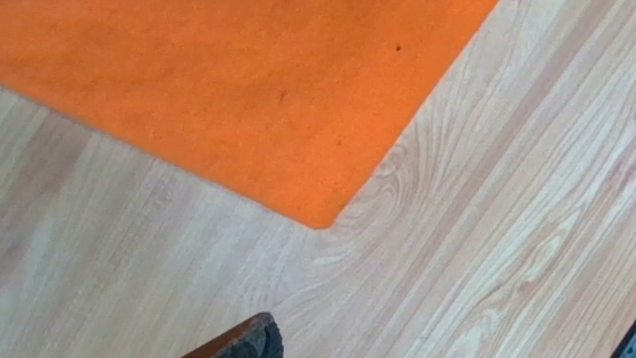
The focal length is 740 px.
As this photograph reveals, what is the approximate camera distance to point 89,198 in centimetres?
26.3

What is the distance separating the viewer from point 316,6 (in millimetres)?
258

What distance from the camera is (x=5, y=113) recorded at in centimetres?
25.0

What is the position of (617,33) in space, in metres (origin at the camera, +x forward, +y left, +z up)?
(0.300, -0.126, 0.063)

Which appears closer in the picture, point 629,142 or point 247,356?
point 247,356

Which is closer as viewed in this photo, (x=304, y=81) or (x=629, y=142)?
(x=304, y=81)

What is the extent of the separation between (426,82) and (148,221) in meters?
0.11

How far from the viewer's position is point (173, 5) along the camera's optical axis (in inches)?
9.69

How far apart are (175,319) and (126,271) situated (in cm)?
2.6

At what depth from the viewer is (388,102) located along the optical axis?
279 millimetres

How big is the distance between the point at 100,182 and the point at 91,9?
0.182ft

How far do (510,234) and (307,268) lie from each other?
0.09m

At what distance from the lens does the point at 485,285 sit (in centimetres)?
31.7

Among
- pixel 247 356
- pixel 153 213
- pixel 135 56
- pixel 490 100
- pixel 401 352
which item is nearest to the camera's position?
pixel 247 356

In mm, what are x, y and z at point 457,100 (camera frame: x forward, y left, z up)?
(289, -55, 31)

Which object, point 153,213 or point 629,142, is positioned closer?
point 153,213

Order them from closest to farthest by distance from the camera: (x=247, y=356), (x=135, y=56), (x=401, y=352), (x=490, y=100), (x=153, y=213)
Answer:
1. (x=247, y=356)
2. (x=135, y=56)
3. (x=153, y=213)
4. (x=490, y=100)
5. (x=401, y=352)

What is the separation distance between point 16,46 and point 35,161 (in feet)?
0.12

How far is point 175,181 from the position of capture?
0.27 m

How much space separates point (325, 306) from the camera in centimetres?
29.8

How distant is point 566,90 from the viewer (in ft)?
0.99

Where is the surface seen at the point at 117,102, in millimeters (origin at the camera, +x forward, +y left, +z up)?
(249, 60, 23)
